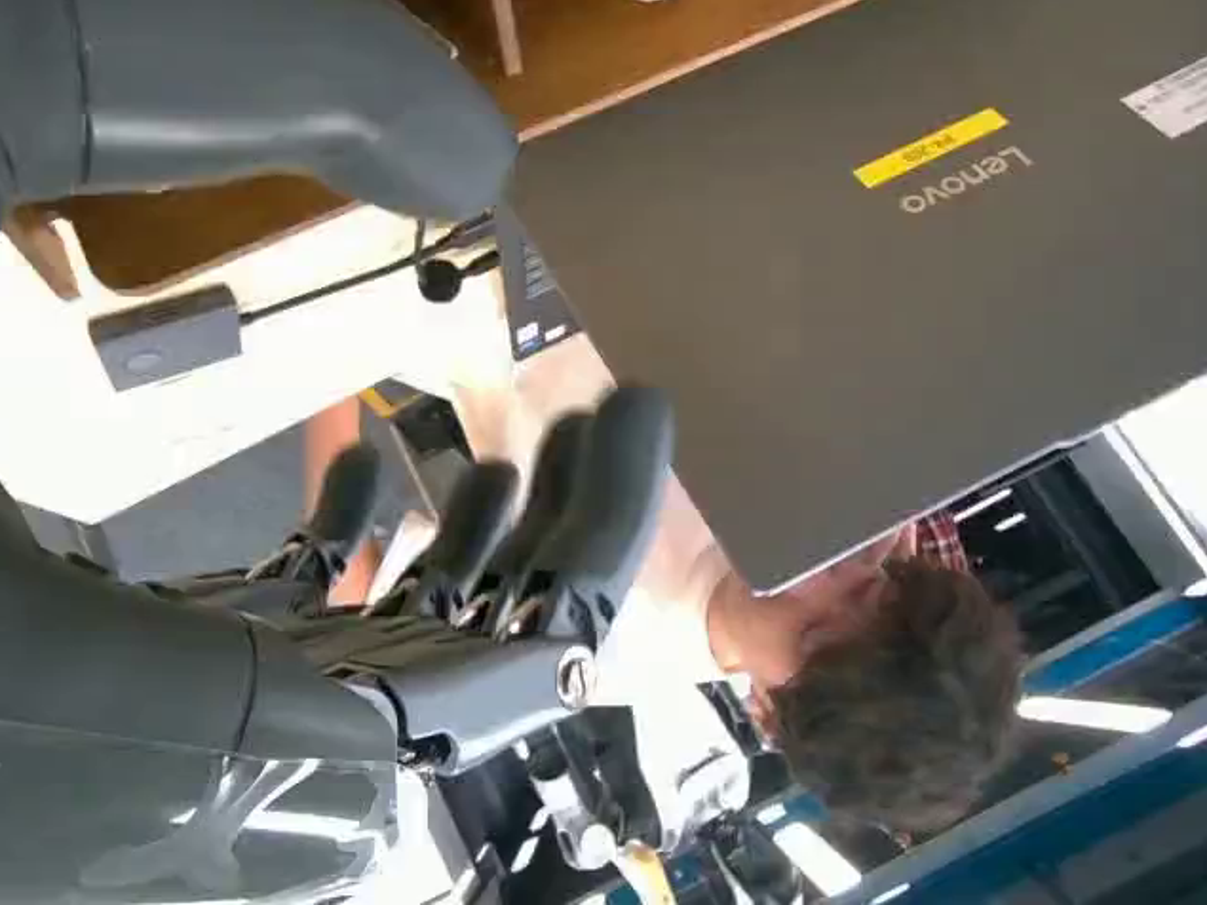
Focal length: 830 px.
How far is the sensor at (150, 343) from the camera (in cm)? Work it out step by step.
Real size ≈ 6.8 cm
Endpoints: (100, 357), (241, 318)
Size in pixels = √((241 − 100)² + (357 − 318)²) = 146 px
Distance = focal length × real size / size in pixels = 830 × 6.8 / 146 = 38.7 cm
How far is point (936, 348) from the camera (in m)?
0.336
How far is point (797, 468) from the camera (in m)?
0.321
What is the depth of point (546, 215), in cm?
39.6
